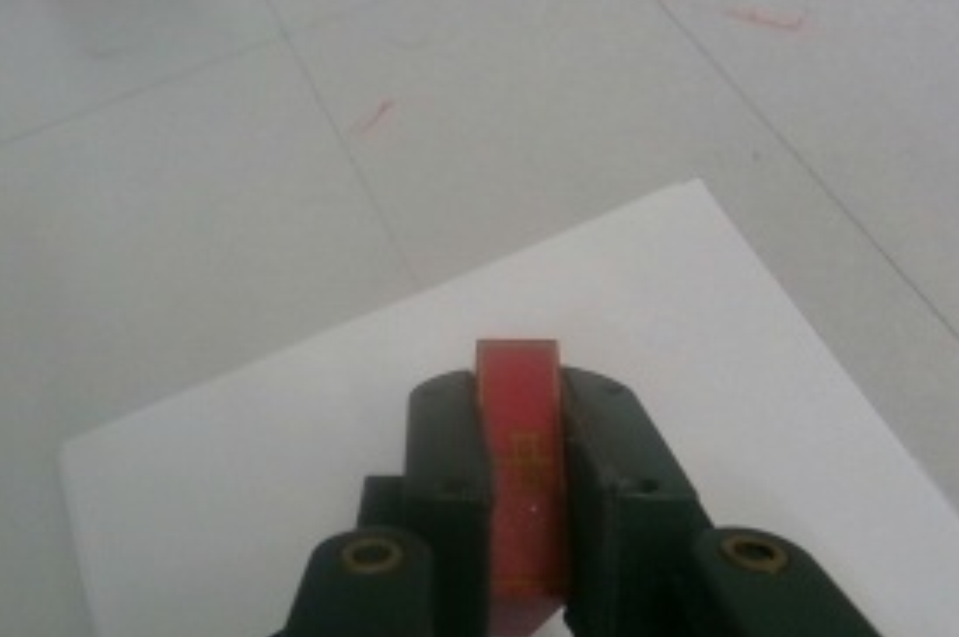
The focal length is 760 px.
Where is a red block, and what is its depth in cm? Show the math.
Location: (519, 481)
Edges: (517, 339), (531, 633)
Span in the image = √((531 − 517)² + (633 − 339)²) = 294 px
Real span ≈ 3.9 cm
Depth = focal length × real span ÷ span in the image = 760 × 3.9 ÷ 294 = 10.1 cm
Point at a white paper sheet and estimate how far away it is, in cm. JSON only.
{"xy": [232, 481], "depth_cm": 14.9}
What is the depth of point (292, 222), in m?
0.18
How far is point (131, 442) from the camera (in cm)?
15.5
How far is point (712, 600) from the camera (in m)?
0.07
